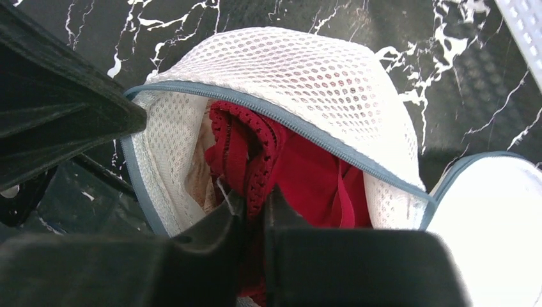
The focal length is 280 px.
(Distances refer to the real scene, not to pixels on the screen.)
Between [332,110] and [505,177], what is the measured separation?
171 millimetres

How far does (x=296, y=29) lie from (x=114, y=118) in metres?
0.16

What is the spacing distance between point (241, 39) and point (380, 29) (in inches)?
5.65

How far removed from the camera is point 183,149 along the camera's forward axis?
0.484ft

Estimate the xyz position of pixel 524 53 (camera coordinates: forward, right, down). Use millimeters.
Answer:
(213, 196, -80)

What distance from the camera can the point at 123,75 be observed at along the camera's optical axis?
236mm

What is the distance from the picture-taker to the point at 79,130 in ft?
0.41

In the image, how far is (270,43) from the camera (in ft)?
0.42

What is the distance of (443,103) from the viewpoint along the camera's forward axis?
0.726 feet

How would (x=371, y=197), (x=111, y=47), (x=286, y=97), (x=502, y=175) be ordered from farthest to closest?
(x=111, y=47) > (x=502, y=175) > (x=371, y=197) > (x=286, y=97)

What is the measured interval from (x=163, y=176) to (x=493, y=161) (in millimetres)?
219

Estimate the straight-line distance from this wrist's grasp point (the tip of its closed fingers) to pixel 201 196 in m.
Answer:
0.03

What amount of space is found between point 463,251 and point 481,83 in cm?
13.2

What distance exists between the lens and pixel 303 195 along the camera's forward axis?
14.6cm

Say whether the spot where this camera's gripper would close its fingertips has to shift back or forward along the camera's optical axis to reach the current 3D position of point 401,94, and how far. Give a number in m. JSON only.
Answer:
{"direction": "forward", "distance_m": 0.073}

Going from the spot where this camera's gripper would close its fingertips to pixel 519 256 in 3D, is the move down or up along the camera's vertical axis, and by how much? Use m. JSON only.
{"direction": "down", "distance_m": 0.060}

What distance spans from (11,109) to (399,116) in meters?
0.16

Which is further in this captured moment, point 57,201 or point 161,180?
point 57,201

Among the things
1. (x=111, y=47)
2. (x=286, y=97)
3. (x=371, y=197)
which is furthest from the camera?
(x=111, y=47)

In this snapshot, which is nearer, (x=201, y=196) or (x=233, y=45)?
(x=233, y=45)

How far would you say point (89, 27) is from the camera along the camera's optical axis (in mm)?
235

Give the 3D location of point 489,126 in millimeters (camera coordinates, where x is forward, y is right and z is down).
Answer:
(220, 176, -24)

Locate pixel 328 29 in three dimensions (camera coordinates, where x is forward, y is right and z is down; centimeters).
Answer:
(22.3, 4.6, -10.2)

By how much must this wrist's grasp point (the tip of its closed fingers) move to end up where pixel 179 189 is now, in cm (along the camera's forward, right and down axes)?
(0.1, -4.2, 0.0)

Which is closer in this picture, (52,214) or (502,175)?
(502,175)

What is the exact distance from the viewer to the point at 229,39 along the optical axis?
0.13 metres

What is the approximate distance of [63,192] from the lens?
0.25m
